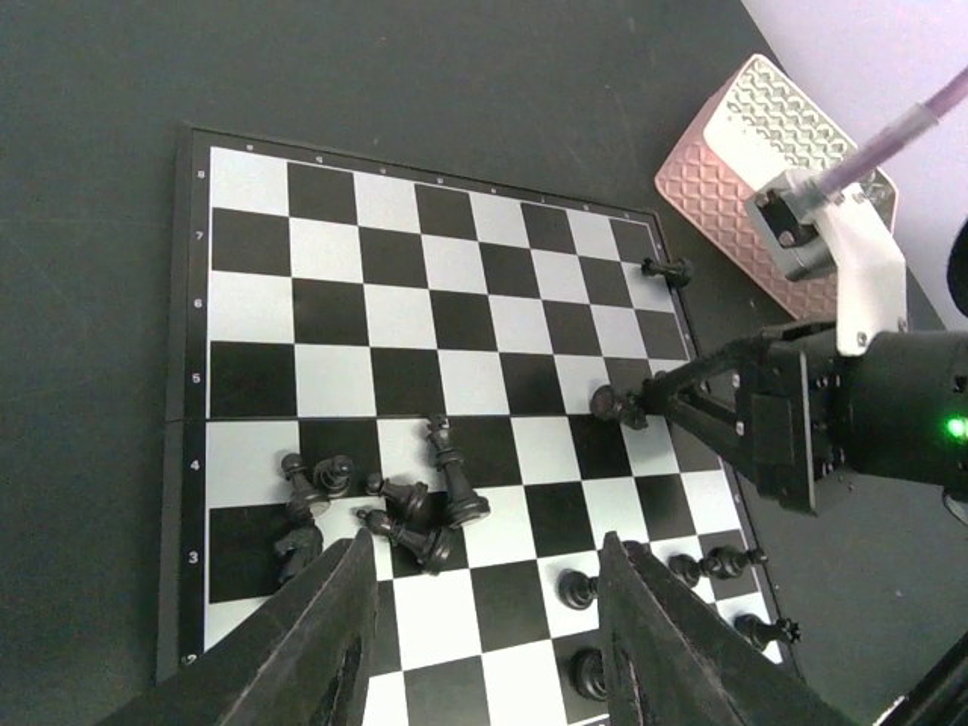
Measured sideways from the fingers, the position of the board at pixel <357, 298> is 6.0 centimeters left.
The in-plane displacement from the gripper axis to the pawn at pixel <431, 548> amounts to 2.2 centimeters left and 8.2 centimeters down.
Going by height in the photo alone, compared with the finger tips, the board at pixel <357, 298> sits higher.
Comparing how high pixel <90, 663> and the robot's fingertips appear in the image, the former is lower.
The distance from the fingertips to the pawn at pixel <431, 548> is 12.6 centimeters.
